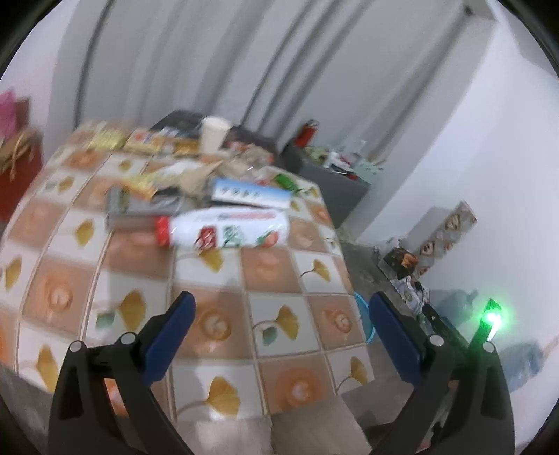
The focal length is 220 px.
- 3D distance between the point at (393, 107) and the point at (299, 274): 156 cm
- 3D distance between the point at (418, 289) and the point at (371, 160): 102 cm
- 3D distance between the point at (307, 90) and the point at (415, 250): 141 cm
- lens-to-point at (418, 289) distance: 135 cm
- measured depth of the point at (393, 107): 123 cm
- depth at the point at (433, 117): 102 cm
